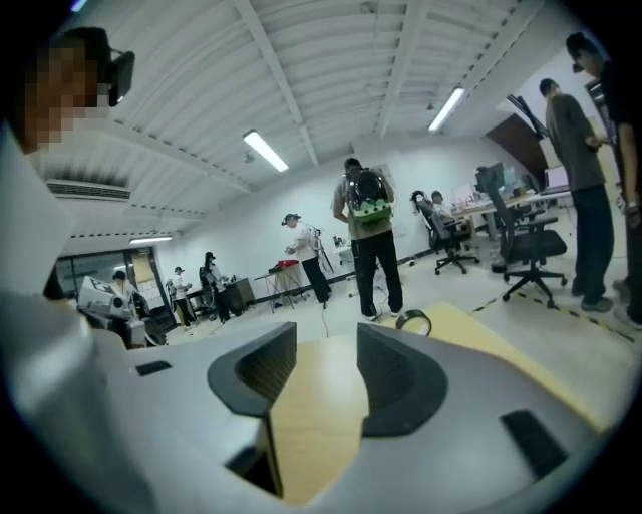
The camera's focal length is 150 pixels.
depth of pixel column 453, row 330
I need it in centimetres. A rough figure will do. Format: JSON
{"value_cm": 22}
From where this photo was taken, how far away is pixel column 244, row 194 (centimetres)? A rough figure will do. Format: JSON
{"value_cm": 366}
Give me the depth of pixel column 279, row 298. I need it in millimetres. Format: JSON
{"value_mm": 3586}
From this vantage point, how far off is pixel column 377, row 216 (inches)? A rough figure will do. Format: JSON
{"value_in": 44}
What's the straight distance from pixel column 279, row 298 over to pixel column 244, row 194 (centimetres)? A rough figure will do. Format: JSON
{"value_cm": 290}
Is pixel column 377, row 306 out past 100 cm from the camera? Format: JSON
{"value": true}
